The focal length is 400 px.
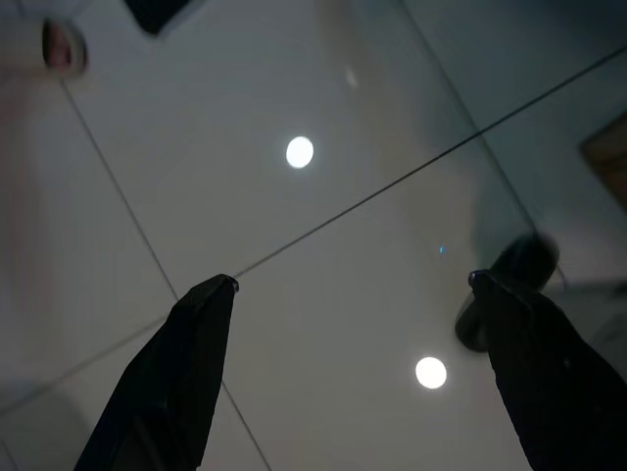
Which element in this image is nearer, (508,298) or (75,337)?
(508,298)

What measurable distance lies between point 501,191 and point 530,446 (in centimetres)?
53.9

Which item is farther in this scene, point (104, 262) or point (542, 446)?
point (104, 262)

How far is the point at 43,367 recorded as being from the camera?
2.673ft

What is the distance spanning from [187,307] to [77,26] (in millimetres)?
869

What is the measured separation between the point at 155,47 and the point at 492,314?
0.788 meters

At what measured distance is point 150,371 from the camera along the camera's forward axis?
70mm

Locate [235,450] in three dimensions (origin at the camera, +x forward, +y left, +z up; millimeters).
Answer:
(697, 149, -382)

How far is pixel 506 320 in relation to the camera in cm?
9.1

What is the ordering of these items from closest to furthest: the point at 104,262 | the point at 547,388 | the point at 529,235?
the point at 547,388 → the point at 529,235 → the point at 104,262

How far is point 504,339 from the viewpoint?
0.303 ft

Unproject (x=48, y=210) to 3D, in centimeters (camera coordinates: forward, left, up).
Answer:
(79.7, 54.6, 4.5)

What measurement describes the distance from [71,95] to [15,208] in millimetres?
260

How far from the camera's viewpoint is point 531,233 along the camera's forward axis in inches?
22.17

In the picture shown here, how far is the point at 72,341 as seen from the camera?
801mm

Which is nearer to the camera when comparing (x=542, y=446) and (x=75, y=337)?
(x=542, y=446)

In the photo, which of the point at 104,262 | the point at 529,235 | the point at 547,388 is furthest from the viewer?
the point at 104,262

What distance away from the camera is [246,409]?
68.3cm

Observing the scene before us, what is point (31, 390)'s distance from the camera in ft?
2.702

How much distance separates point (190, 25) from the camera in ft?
2.247

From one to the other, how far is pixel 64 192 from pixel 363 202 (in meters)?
0.607

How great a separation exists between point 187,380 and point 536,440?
68mm

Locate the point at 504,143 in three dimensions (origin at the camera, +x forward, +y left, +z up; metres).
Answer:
(0.557, -0.256, 0.124)
